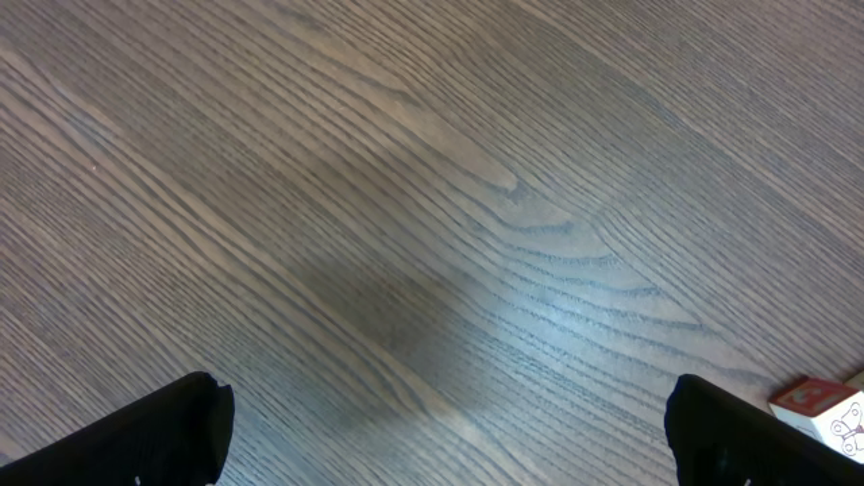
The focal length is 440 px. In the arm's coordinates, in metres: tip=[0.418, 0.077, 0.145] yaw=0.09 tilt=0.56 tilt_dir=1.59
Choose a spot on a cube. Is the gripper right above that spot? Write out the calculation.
Cube: at (817, 405)
Spot straight below the gripper: (419, 330)
Offset right in the picture ~ 0.206 m
Offset up in the picture ~ -0.035 m
Picture right, in the arm's axes = (cos(yaw), sin(yaw)) = (cos(0.09), sin(0.09)) = (0.996, 0.090)
Picture up, in the arm's axes = (-sin(yaw), cos(yaw)) = (-0.090, 0.996)
Move = offset right * picture right + offset up * picture up = 0.206 * (0.996, 0.090) + (-0.035) * (-0.090, 0.996) = (0.208, -0.016) m
Target = tip + move = (0.418, 0.077) + (0.208, -0.016) = (0.626, 0.061) m
Length of the move = sqrt(0.208**2 + (-0.016)**2) = 0.209 m
Lined up (within 0.02 m)? 0.209 >= 0.02, so no
